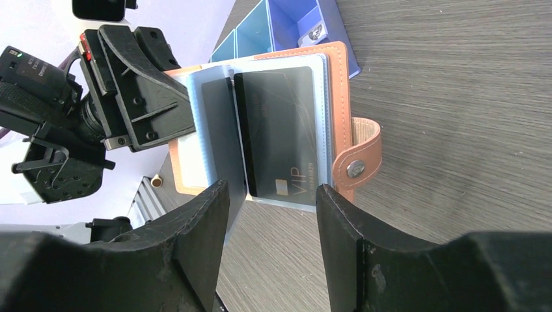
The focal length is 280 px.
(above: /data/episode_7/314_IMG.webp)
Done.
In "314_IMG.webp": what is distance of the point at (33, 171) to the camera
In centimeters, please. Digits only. 28.9
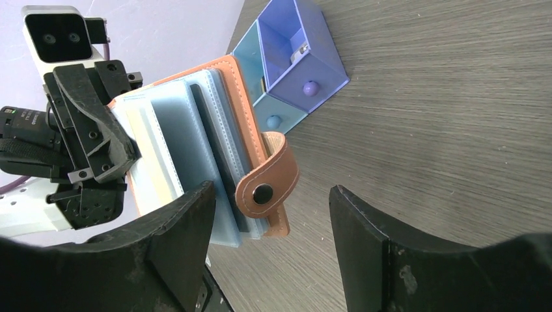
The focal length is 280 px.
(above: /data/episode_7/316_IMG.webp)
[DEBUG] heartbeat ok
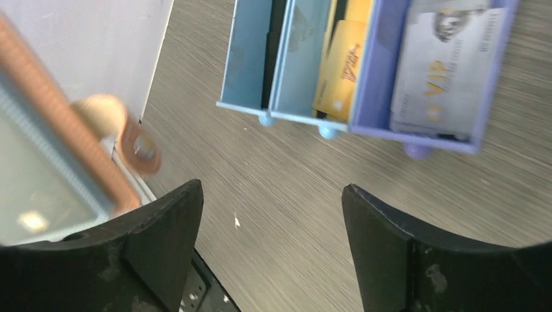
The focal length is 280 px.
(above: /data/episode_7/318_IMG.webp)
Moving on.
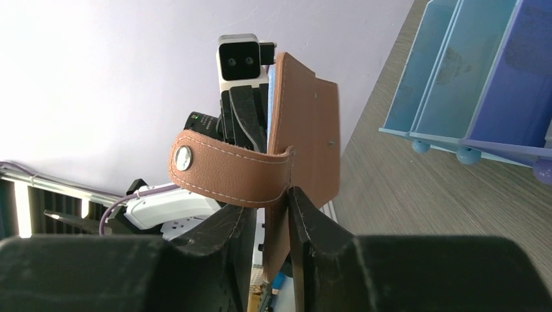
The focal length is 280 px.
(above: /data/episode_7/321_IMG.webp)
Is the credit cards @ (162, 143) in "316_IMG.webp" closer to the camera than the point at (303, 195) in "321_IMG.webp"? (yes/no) no
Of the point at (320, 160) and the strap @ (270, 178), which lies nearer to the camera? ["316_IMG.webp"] strap @ (270, 178)
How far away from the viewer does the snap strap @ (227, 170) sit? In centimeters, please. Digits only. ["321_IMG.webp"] 10.2
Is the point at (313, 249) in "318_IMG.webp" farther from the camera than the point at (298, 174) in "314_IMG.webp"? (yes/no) yes
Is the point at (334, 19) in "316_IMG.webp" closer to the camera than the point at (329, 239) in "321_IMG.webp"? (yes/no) no
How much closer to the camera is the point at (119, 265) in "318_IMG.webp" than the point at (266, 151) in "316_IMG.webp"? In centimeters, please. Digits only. 7.6
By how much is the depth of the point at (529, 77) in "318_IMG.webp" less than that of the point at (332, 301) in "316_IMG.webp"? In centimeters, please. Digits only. 9.4
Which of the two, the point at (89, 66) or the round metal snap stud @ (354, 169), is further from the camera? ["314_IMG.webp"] point at (89, 66)
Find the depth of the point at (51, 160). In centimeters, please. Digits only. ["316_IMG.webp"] 29.1
